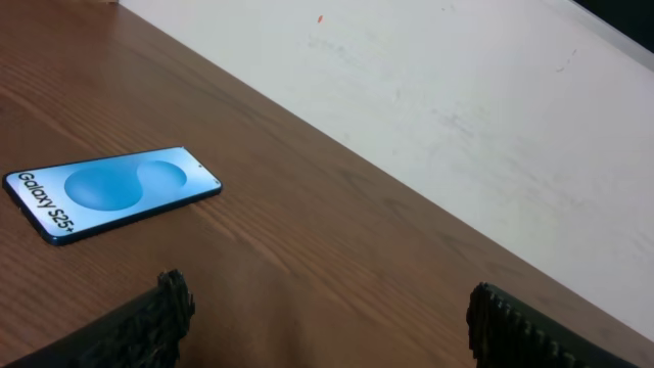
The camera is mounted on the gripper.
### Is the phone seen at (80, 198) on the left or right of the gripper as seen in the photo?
left

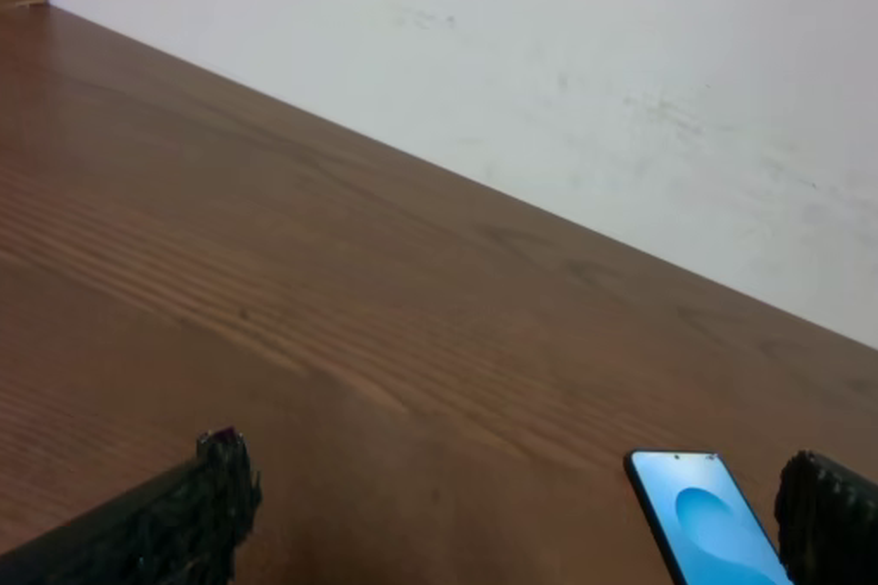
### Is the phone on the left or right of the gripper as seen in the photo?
right

